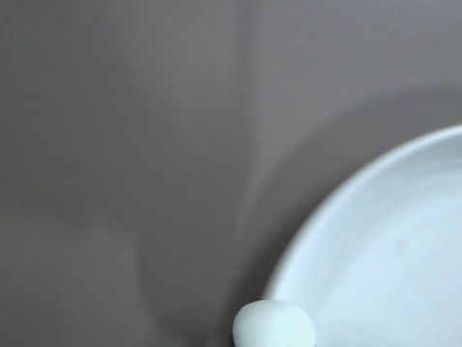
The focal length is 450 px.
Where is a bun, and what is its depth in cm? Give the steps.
Position in the image: (273, 327)
Edges: (233, 323), (312, 323)
Size in pixels = 312 - 233 = 79 px
Physical size ≈ 2.7 cm
Distance = focal length * physical size / size in pixels = 450 * 2.7 / 79 = 15.4 cm
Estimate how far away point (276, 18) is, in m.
0.200
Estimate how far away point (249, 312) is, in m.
0.156
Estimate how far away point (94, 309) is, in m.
0.191
